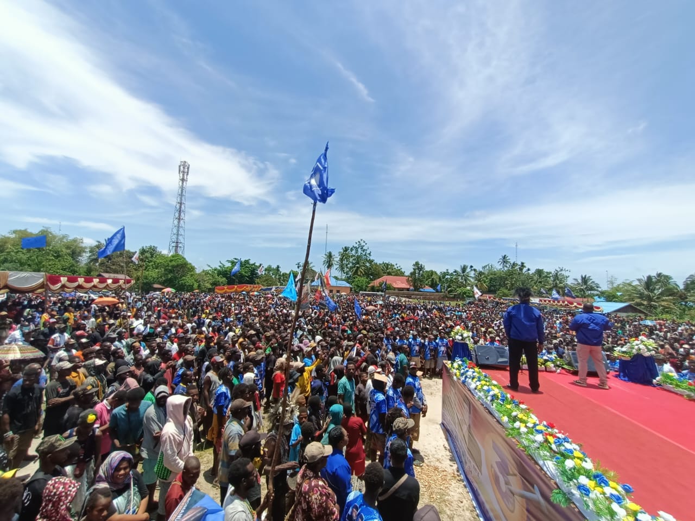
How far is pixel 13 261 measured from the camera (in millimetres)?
36719

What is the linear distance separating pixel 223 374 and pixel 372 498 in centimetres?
337

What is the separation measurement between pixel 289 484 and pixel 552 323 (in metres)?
28.2

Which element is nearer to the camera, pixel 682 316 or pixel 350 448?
pixel 350 448

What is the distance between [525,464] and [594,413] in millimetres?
2333

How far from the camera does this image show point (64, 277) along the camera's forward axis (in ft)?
59.1

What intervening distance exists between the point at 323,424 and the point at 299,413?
0.81m

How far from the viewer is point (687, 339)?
18656 millimetres

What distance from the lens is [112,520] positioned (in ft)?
8.58

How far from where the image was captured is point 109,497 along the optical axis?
2.47 meters

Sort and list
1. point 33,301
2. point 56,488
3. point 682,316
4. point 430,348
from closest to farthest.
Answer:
point 56,488, point 430,348, point 33,301, point 682,316

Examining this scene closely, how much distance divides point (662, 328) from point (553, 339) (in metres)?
17.0

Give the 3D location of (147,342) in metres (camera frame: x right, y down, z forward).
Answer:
(-5.87, 2.40, 9.53)

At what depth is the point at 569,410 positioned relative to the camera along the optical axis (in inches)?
195

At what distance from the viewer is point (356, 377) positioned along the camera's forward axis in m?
6.91

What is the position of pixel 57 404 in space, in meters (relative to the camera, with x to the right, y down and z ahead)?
(-3.91, 1.94, 4.38)

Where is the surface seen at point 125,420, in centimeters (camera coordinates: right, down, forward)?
(-278, 201, 407)

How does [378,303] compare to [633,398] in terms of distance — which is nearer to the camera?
[633,398]

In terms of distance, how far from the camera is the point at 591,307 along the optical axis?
5.92m

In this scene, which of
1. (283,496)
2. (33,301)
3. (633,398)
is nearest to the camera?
(283,496)

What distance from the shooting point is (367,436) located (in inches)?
245

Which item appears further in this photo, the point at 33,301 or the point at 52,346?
the point at 33,301

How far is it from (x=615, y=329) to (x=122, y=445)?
30551 millimetres
